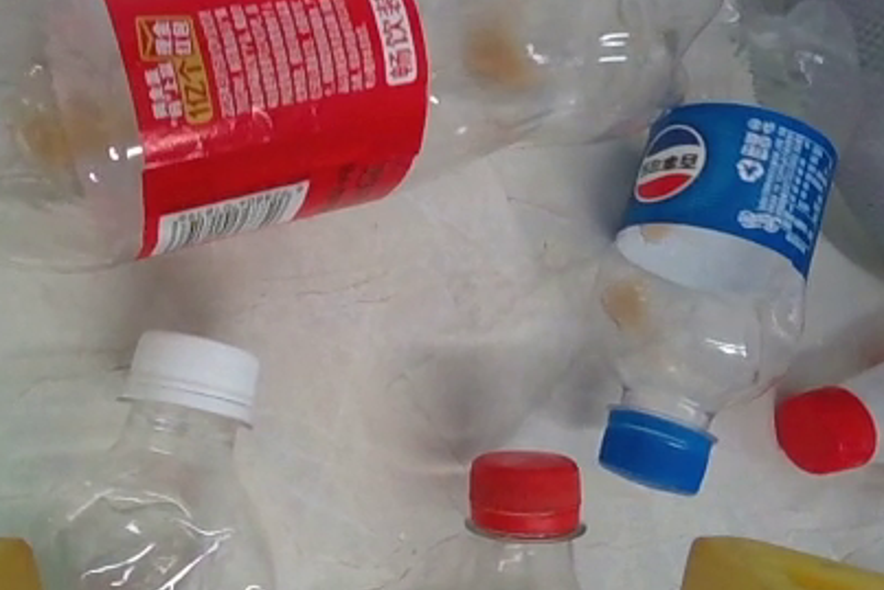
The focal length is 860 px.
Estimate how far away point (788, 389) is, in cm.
33.0
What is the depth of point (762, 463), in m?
0.32
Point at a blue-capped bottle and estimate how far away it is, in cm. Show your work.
Position in the image: (705, 268)
Edges: (625, 216), (810, 263)
Apparent size = sqrt((810 - 625)**2 + (263 - 216)**2) = 191 px
Real size ~ 5.5 cm
Depth = focal length * real size / apparent size = 860 * 5.5 / 191 = 24.8 cm
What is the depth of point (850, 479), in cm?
34.6
